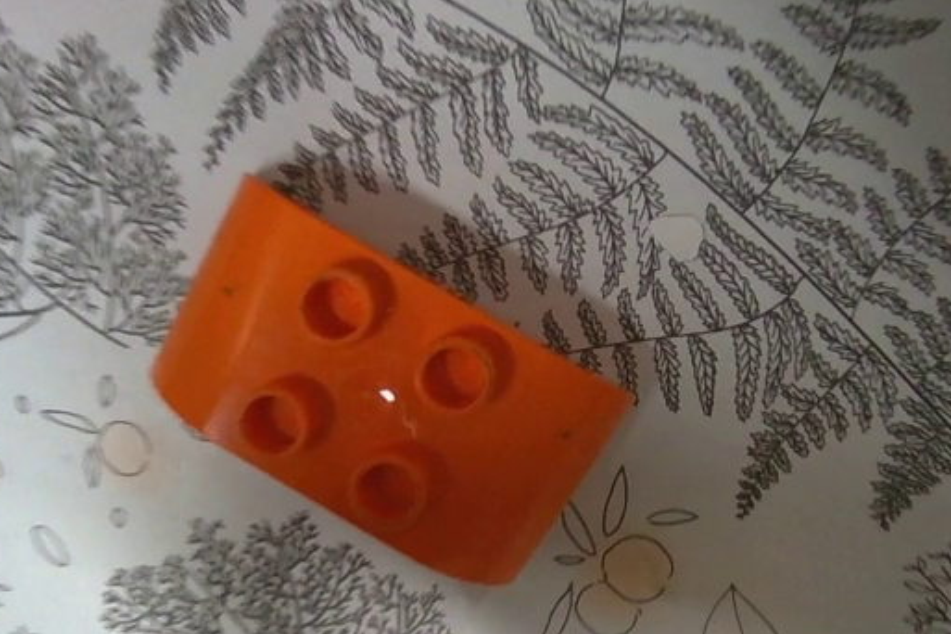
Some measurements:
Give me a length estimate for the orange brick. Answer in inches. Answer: 2.3 in
